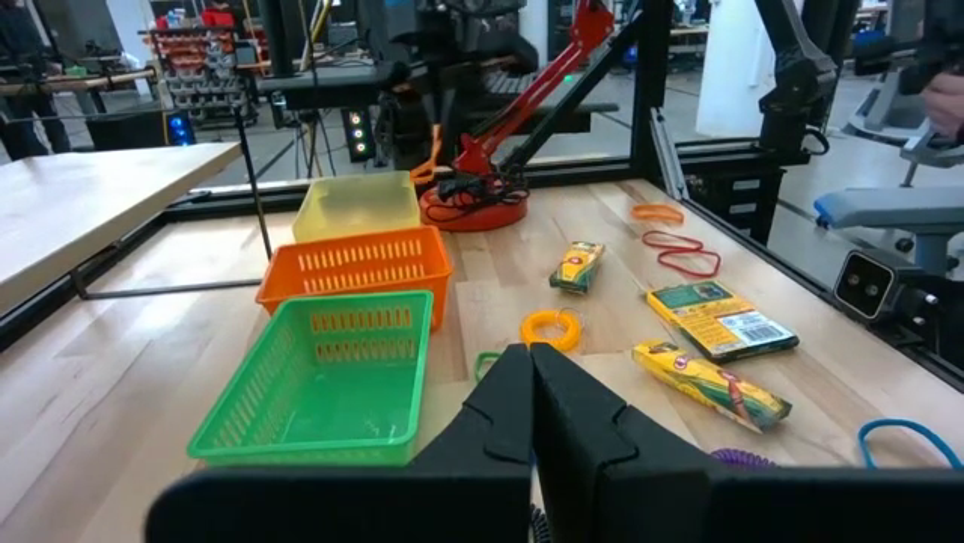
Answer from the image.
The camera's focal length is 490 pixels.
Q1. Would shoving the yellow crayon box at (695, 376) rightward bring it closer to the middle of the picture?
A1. no

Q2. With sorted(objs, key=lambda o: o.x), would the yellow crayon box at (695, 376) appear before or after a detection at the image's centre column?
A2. after

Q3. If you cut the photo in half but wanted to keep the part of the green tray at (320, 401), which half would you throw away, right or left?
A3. right

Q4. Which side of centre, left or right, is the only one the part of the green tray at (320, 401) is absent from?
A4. right

